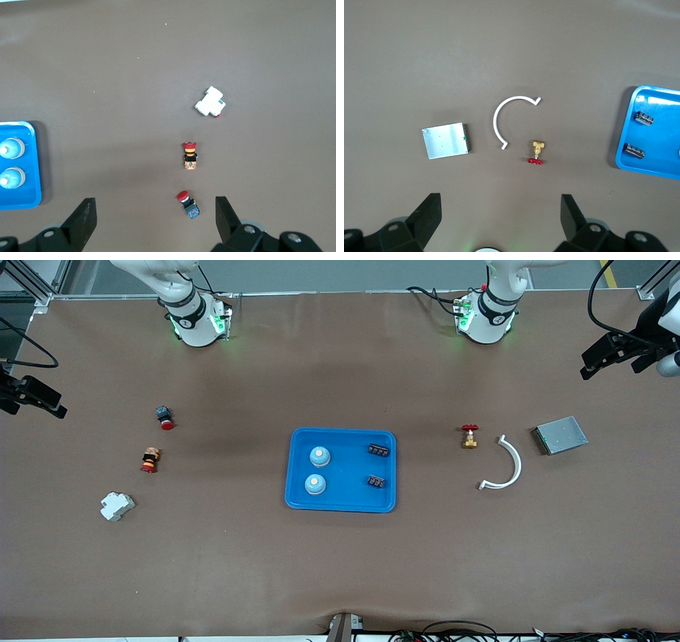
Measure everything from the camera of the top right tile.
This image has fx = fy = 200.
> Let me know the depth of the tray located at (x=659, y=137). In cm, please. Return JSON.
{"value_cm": 63.8}
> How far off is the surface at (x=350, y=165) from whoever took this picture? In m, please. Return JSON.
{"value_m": 0.694}
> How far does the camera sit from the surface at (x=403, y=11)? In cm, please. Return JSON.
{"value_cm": 61.6}
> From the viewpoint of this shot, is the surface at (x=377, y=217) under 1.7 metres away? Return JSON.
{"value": true}
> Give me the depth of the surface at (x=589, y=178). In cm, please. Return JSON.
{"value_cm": 67.0}
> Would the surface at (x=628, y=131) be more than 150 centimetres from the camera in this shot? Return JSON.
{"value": false}
